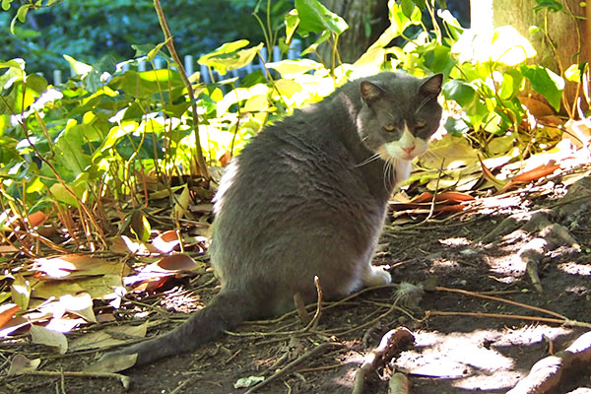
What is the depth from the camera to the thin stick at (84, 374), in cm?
228.5
